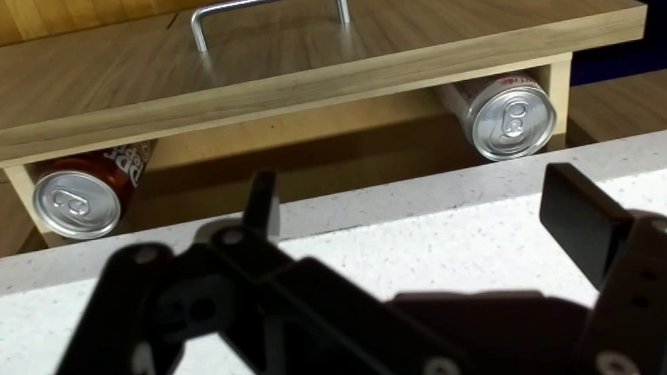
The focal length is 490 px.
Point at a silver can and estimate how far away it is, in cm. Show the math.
Location: (500, 106)
Opposite edges: (461, 124), (553, 108)
Span in the image = sqrt((553 - 461)^2 + (124 - 108)^2) = 93 px
Actual span ≈ 5.7 cm
Distance from the camera = focal length * actual span / span in the image = 490 * 5.7 / 93 = 30.0 cm
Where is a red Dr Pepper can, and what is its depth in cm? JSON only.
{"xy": [87, 184], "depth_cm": 31.0}
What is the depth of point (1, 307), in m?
0.283
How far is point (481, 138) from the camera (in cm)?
31.6
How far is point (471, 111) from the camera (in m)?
0.311
